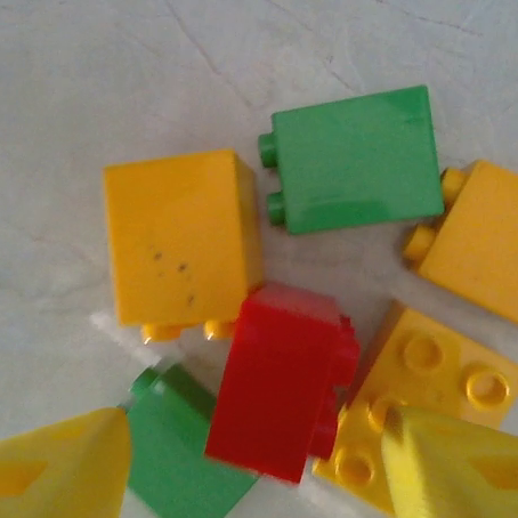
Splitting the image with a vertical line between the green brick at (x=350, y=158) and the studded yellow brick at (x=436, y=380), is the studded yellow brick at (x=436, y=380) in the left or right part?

Right.

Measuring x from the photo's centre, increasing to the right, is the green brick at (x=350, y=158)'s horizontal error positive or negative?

Positive.

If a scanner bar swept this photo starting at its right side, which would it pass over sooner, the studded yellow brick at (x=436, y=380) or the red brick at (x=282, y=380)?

The studded yellow brick.

